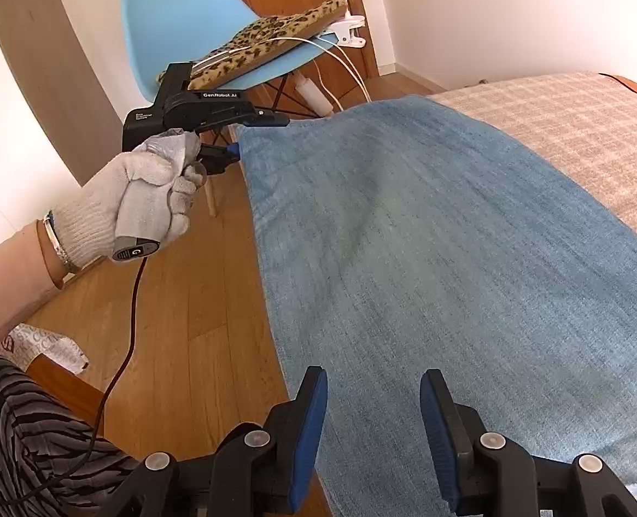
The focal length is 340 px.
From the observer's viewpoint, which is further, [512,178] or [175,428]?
[175,428]

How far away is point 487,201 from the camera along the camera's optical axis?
0.22m

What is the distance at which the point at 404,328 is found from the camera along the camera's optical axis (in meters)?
0.17

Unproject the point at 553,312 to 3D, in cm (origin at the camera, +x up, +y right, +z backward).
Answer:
(-2.8, 12.6, -14.8)

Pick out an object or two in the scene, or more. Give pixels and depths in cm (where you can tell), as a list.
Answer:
- leopard-print cushion [273,48]: 50.9 cm
- blue chair [186,18]

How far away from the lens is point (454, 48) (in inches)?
36.18

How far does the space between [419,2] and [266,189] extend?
1164 millimetres

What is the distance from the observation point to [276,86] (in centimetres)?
83.9

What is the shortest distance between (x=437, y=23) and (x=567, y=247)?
114.9cm

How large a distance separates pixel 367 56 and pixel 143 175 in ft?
5.00

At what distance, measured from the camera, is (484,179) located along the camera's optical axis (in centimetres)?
23.7

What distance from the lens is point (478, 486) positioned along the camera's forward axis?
2.17 inches

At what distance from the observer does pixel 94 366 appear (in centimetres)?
81.6

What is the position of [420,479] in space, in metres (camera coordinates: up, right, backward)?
(-0.098, 0.043, -0.122)

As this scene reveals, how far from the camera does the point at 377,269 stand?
0.21 metres

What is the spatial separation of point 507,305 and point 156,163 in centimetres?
28.4

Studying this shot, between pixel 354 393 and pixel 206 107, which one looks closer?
pixel 354 393

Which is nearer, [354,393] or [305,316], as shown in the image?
[354,393]
